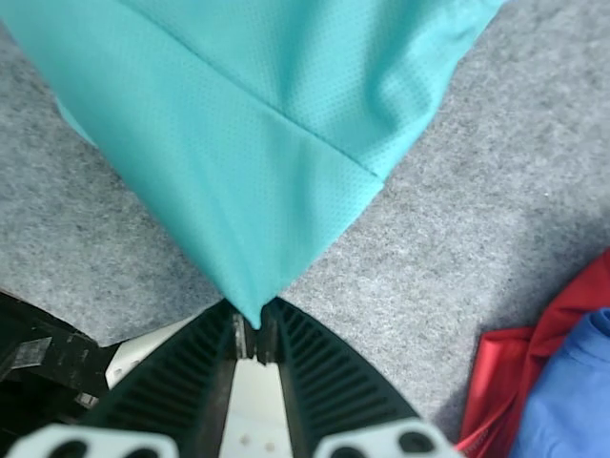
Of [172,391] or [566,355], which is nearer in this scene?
[172,391]

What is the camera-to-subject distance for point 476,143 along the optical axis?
0.589ft

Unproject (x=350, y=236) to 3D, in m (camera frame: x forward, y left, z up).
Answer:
(0.197, -0.023, -0.006)

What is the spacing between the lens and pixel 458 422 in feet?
0.784

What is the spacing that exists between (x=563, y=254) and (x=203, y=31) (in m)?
0.180

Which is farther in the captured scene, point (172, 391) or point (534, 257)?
point (534, 257)

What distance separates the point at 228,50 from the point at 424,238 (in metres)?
0.116

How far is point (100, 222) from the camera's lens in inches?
7.68

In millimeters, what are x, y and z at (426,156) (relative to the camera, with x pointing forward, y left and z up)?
(182, -54, 28)

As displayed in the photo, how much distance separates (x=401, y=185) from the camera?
0.187m

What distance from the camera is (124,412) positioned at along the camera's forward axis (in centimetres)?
8.1

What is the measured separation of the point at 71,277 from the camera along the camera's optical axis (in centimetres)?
20.6

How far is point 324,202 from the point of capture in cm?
15.1

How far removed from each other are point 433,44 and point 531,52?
4.8 centimetres

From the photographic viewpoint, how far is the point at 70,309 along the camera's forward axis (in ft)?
0.697

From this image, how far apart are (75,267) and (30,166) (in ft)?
0.163

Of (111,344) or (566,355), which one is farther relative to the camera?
(111,344)
